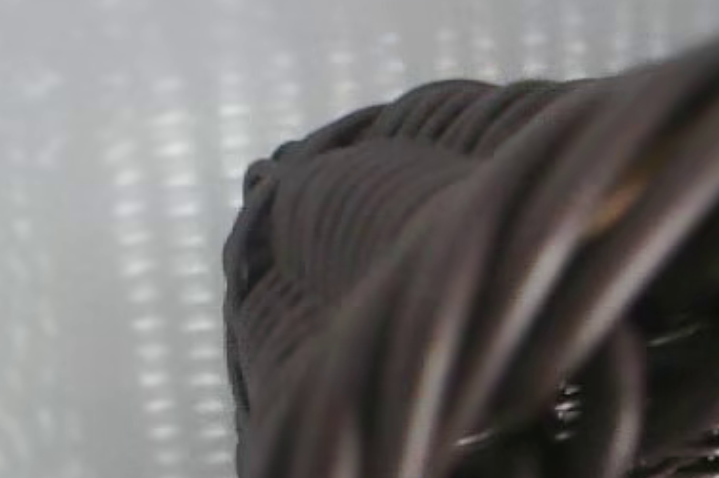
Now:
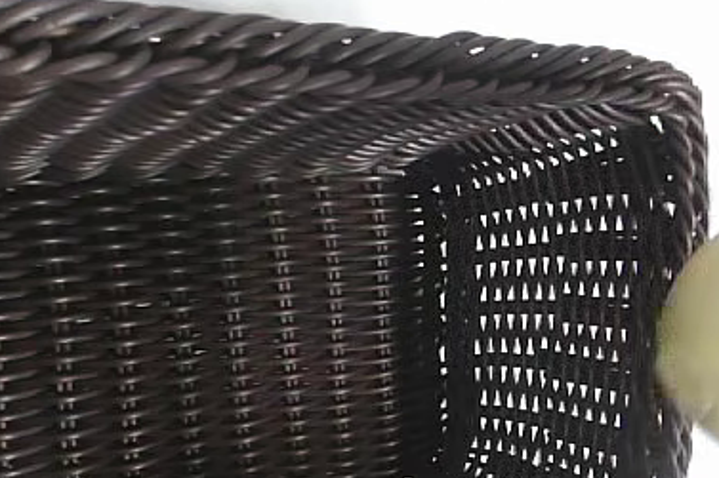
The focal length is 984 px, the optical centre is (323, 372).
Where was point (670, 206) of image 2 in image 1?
out of view
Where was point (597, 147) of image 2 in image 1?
out of view
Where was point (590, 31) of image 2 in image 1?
out of view
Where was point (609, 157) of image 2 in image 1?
out of view
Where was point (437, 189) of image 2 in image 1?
out of view
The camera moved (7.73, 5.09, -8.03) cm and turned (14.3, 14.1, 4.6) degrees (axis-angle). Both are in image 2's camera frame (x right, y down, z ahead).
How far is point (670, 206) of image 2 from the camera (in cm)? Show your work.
Match in image 1: out of view, so can't triangulate
Depth: about 30.3 cm
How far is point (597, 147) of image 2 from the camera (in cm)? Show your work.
Match in image 1: out of view, so can't triangulate
Depth: about 31.6 cm
